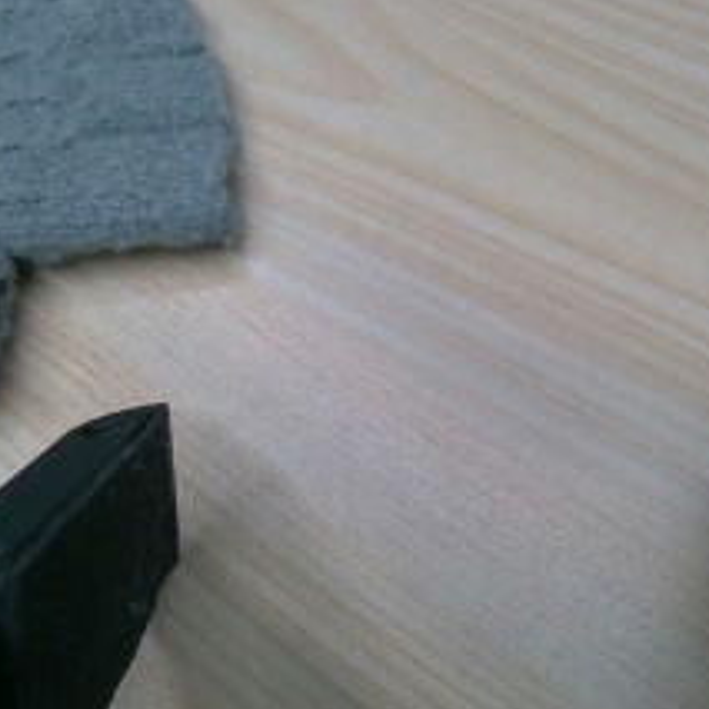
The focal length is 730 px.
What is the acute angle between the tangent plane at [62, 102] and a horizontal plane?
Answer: 8°
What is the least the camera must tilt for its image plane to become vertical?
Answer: 59°
